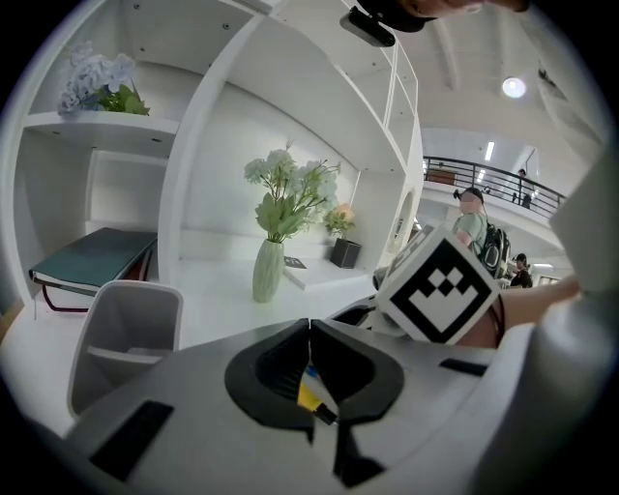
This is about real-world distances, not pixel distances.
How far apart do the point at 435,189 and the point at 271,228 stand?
430.7 cm

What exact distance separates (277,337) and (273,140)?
508 millimetres

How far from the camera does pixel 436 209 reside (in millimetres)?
3201

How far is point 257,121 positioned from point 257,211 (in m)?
0.33

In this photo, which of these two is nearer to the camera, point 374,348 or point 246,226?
point 374,348

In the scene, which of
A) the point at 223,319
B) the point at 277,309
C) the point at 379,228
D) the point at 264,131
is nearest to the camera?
the point at 223,319

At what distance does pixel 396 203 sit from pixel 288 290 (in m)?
0.57

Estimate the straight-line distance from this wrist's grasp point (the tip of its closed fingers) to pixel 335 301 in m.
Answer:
0.28

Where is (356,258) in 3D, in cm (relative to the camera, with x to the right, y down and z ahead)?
(22.4, 5.3, 66.5)

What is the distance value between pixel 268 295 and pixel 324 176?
23.6 cm

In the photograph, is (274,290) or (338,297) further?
(338,297)

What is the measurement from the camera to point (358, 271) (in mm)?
658

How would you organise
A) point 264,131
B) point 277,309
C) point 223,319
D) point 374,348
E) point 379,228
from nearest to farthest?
point 374,348
point 223,319
point 277,309
point 264,131
point 379,228

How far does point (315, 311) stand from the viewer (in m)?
0.30

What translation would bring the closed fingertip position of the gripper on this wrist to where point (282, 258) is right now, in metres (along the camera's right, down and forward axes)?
(-0.056, -0.032, 0.161)

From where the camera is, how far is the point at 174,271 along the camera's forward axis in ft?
0.86

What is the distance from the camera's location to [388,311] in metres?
0.08

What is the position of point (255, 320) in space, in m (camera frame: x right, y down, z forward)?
(-0.090, 0.126, 0.227)

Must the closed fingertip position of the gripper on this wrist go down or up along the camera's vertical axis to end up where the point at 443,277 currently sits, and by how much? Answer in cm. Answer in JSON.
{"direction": "up", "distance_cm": 3.6}

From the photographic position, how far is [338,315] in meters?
0.17

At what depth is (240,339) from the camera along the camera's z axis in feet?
0.22

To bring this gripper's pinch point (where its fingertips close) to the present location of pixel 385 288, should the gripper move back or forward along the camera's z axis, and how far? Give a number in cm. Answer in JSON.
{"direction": "back", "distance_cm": 2.6}

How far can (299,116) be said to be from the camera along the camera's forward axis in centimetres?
37.9

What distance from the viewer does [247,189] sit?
39.8 centimetres

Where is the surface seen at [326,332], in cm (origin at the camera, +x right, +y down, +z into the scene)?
(1.1, 5.4, 8.5)

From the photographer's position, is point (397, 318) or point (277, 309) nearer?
point (397, 318)

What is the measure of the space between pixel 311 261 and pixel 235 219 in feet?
1.09
